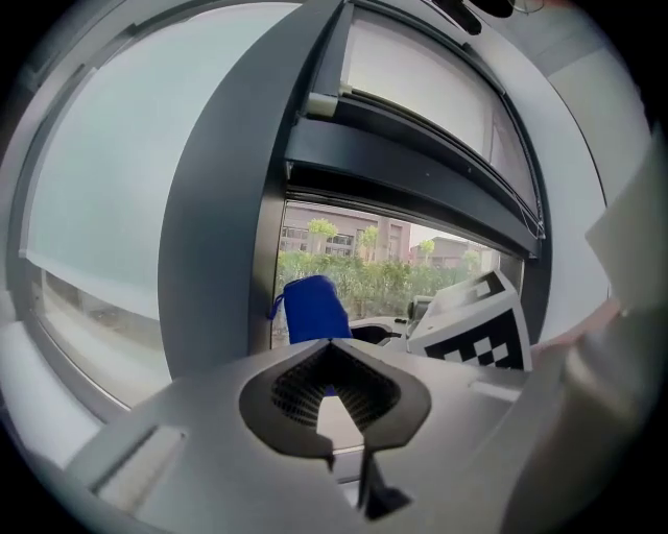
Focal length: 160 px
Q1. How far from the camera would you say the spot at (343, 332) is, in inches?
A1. 6.2 inches

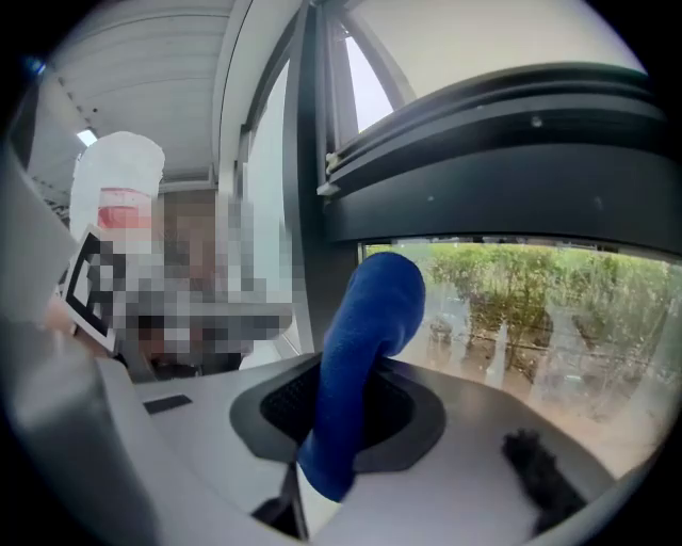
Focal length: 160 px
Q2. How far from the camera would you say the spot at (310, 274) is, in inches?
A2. 10.0 inches

